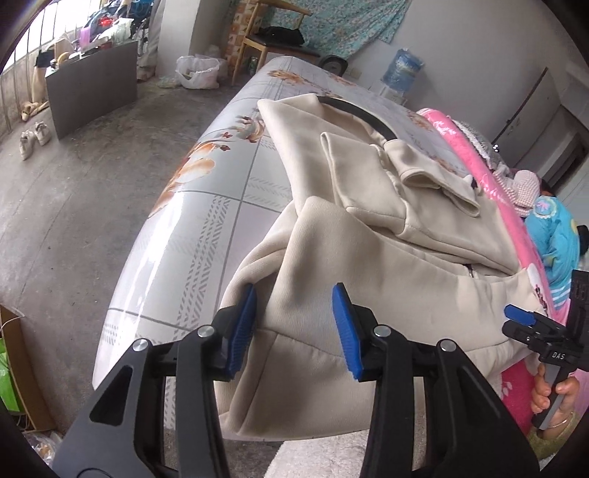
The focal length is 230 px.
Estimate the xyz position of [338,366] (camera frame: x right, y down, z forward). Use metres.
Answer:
(0.023, 0.071, 0.106)

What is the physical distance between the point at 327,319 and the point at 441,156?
0.537m

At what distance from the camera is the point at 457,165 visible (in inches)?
18.05

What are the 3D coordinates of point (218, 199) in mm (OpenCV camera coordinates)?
(-57, -26, 159)

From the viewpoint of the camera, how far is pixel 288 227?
0.149 metres

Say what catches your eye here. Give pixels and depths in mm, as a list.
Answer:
- bed (206,206): 153 mm

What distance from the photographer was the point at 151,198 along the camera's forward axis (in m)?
0.658

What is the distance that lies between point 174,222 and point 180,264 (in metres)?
0.032

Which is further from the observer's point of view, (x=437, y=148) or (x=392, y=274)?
(x=437, y=148)

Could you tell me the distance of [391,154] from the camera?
25.0 centimetres

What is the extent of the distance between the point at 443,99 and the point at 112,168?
2.586m

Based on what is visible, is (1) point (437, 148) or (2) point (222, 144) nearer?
(2) point (222, 144)

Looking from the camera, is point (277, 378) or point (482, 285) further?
point (482, 285)

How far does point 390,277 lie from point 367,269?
0.023 metres

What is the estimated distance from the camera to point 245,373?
0.091m

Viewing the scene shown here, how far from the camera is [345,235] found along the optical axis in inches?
5.47

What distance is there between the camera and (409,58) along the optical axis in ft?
3.997

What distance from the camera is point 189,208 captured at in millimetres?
148
